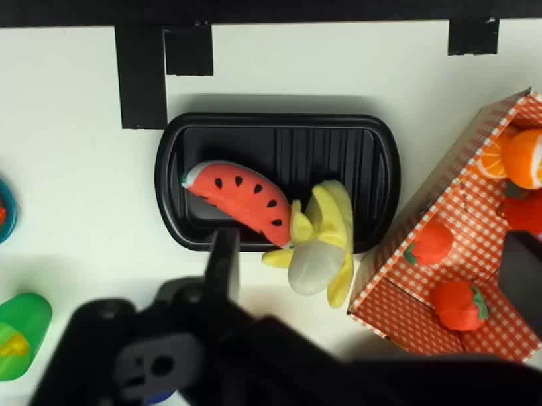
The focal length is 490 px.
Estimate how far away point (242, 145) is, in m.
0.527
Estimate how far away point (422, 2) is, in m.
1.084
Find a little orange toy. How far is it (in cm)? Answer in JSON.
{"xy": [458, 303], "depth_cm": 51.5}
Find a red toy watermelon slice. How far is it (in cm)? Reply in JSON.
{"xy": [246, 197], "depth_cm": 49.8}
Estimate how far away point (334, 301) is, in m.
0.491
